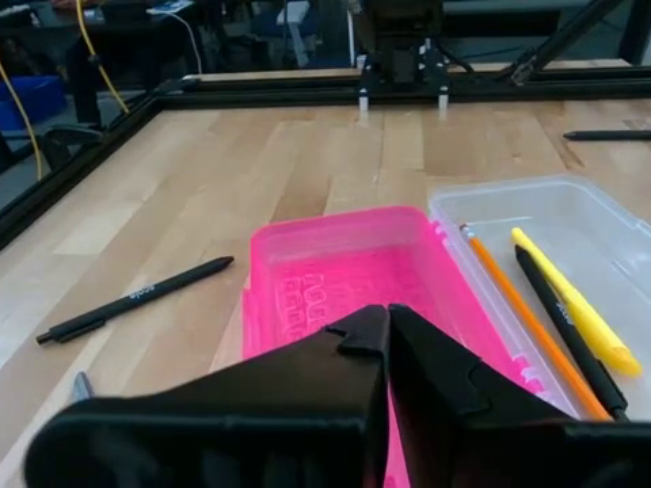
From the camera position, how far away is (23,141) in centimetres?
278.3

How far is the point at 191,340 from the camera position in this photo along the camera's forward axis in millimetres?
293

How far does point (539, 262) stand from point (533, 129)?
0.269 meters

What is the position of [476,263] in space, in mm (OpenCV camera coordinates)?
(112, 15, 323)

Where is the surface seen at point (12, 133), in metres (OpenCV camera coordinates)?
(-1.967, -0.696, 2.765)

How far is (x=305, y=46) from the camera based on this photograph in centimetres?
213.6

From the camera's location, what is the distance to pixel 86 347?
0.295 meters

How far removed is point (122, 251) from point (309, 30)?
2.036 metres

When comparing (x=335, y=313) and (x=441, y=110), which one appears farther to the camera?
(x=441, y=110)

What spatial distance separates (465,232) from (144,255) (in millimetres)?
268

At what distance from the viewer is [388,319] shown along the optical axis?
93 millimetres

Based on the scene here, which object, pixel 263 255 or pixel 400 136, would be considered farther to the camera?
pixel 400 136

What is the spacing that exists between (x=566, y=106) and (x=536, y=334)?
412mm

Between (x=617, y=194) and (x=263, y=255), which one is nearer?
(x=263, y=255)

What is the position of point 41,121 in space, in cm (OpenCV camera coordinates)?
(-188.4, -81.4, 291.4)

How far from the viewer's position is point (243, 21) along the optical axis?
2.428m

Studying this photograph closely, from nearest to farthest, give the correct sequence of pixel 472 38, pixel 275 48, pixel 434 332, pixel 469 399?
pixel 469 399 → pixel 434 332 → pixel 472 38 → pixel 275 48

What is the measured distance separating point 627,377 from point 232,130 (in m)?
0.497

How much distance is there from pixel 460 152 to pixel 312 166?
0.535 ft

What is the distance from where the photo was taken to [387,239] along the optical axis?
349mm

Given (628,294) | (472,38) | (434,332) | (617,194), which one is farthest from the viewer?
(472,38)

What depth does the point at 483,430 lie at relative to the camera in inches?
2.18

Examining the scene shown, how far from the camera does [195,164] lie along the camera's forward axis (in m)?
0.507
